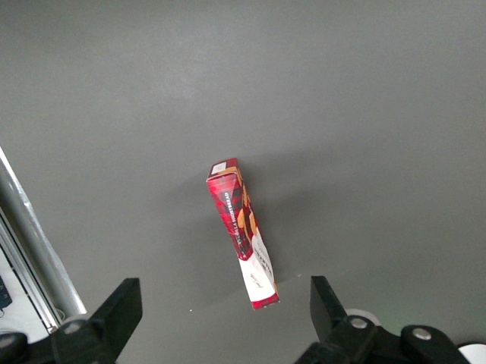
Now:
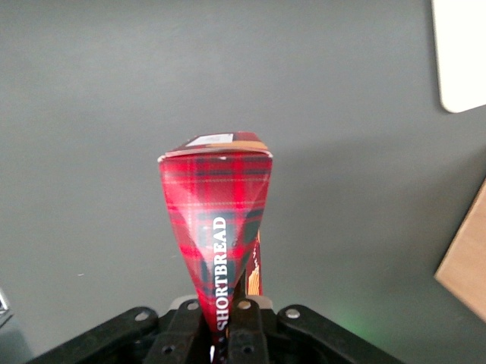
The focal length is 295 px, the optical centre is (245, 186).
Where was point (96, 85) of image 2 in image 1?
[209, 80]
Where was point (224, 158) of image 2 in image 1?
moved
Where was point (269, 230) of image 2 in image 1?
[411, 230]
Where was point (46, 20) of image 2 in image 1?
[153, 12]
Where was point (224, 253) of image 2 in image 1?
moved
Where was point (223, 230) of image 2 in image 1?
moved
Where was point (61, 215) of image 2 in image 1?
[169, 241]
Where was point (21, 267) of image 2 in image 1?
hidden
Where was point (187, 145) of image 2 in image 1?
moved
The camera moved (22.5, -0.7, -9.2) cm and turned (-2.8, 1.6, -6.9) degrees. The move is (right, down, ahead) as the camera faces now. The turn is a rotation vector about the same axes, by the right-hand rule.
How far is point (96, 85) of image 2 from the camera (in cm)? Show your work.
Match in image 1: (209, 80)
Lens distortion: small
Corrected for the turn = (209, 80) rotated by (2.8, -1.6, 6.9) degrees = (214, 59)
Parallax in x = 214 − 96 = 118 px
Pixels from centre = 214 − 245 = -31 px
Depth = (focal length × move right − pixels from centre × move ahead) ÷ parallax = (295 × 22.5 − (-31) × (-9.2)) ÷ 118 = (6637.5 − 285.2) ÷ 118 = 6352.3 ÷ 118 = 53.8 cm
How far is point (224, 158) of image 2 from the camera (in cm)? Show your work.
Match in image 1: it moved, so can't triangulate
Depth by eye ≈ 11.9 cm
